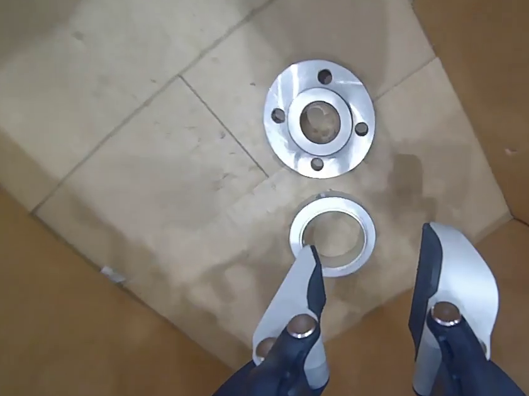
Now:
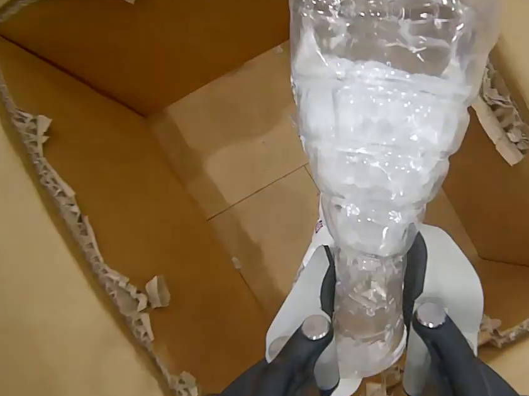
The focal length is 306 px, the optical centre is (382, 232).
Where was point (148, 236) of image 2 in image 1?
out of view
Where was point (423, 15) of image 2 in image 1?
moved
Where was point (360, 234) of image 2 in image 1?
moved
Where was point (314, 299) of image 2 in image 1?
moved
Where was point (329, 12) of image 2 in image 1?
out of view
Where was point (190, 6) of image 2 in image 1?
out of view
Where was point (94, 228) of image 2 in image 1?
out of view
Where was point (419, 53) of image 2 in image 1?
out of view
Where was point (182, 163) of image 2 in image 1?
out of view
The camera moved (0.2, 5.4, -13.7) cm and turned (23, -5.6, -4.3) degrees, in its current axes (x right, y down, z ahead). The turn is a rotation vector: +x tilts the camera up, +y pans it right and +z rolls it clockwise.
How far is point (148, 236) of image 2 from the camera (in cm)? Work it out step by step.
Match in image 1: out of view, so can't triangulate
Estimated depth: about 20.4 cm
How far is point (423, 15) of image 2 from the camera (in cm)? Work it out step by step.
Match in image 1: it moved, so can't triangulate
Estimated depth: about 7.8 cm
